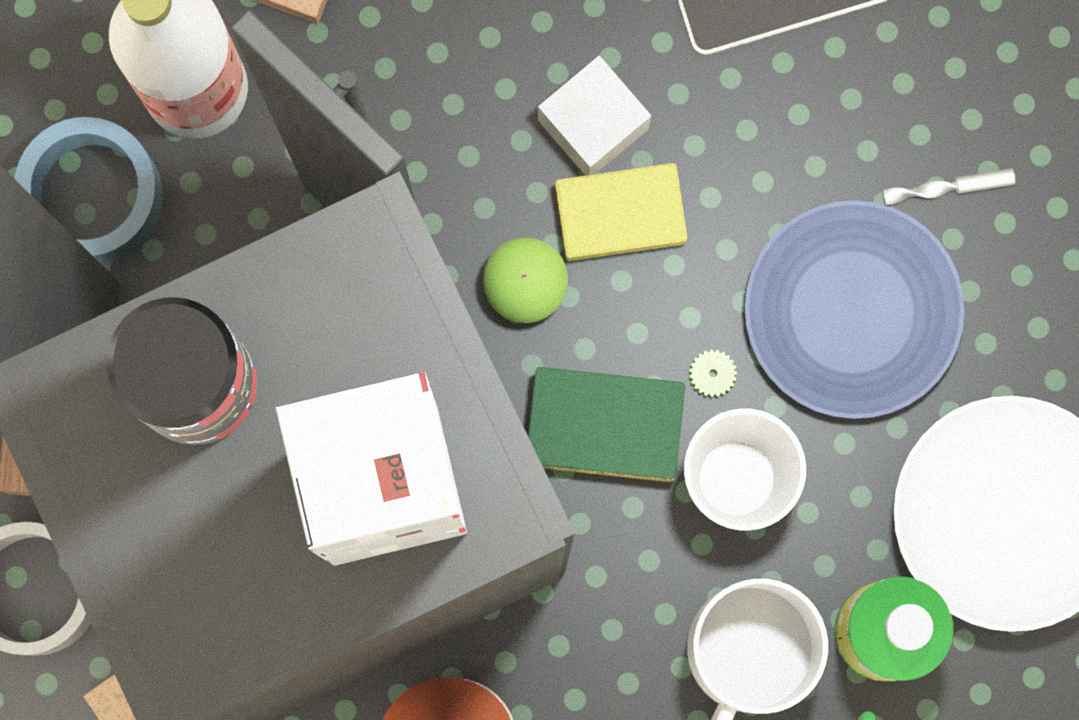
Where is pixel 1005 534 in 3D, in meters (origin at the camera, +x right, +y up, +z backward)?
(0.332, -0.124, -2.289)

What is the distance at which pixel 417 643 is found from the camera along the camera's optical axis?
216.7 centimetres

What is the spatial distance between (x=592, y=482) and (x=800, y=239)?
0.751ft

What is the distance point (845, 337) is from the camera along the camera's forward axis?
2303mm

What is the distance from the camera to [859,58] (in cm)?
232.8

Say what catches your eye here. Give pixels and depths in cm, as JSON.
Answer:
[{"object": "sponge", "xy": [606, 423], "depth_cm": 227.0}]

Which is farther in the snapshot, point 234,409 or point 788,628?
point 788,628

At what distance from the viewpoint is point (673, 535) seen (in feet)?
7.52

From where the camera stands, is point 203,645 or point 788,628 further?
point 788,628

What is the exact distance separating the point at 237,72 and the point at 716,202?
357 mm

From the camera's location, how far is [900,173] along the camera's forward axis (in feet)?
7.61

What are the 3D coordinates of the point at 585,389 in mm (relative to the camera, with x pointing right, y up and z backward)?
(32, -21, -2272)

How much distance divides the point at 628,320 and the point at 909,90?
26.4 centimetres

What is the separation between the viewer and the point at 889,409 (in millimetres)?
2280

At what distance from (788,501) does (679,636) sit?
145 millimetres

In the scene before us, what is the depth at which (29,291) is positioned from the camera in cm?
189.2

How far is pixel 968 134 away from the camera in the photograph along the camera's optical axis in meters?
2.32

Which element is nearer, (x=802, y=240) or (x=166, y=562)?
(x=166, y=562)
